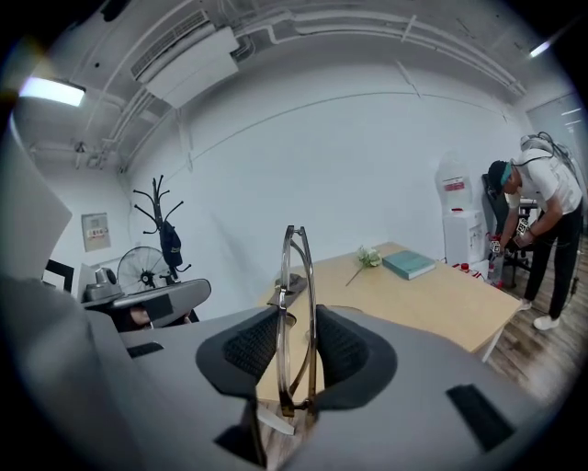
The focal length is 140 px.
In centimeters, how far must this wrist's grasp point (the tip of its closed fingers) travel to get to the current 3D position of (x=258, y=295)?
152.8

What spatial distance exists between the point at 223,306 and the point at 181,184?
1.706 m

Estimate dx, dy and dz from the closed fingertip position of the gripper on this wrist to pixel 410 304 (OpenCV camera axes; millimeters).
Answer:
(428, 202, 289)

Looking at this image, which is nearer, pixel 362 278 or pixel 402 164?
pixel 362 278

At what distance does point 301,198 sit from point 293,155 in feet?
1.426

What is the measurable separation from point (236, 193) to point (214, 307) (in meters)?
1.493

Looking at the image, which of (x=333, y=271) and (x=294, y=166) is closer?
(x=333, y=271)

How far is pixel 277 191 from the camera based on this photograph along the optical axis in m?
1.287

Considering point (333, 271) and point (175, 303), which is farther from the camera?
point (333, 271)

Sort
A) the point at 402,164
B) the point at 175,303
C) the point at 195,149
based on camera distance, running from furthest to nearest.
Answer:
1. the point at 195,149
2. the point at 402,164
3. the point at 175,303

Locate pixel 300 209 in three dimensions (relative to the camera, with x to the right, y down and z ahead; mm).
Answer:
(49, -240, 1265)

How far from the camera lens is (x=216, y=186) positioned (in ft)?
4.602

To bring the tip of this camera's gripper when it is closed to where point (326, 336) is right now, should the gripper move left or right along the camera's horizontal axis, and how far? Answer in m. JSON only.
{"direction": "right", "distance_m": 0.029}

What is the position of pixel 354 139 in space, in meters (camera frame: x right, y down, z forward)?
(0.559, -0.916, 1.121)

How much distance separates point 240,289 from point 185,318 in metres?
1.527

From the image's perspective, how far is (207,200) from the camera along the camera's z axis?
144.2 cm

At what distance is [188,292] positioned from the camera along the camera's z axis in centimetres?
12.3

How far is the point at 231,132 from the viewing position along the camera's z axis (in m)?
1.317

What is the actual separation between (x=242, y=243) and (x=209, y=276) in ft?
2.243

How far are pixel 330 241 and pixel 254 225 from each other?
74.7 cm

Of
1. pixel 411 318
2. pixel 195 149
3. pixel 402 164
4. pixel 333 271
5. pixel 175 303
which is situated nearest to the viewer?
pixel 175 303

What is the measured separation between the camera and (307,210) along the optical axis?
1256 millimetres

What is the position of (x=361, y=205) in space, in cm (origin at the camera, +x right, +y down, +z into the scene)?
(59.5, -27.0, 117.9)

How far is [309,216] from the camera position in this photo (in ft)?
4.129

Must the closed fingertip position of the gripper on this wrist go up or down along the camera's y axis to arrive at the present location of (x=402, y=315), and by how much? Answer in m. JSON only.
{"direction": "down", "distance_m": 0.219}

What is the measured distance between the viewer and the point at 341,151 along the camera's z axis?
115.4 cm

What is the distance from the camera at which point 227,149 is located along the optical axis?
1339 millimetres
